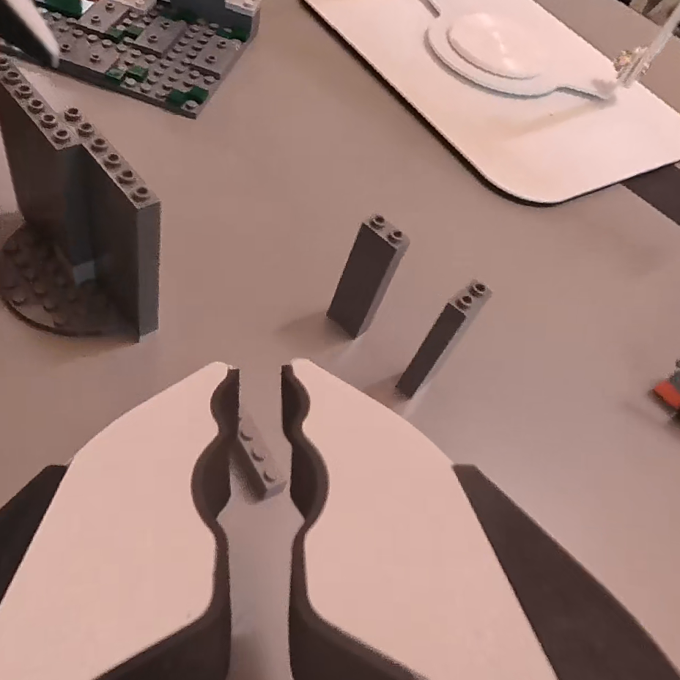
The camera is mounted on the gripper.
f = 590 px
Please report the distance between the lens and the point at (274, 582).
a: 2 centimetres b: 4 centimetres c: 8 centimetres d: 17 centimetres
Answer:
d
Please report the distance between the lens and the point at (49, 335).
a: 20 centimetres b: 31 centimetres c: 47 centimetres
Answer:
a
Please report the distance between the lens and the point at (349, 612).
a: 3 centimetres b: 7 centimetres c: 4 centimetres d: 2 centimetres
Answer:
b
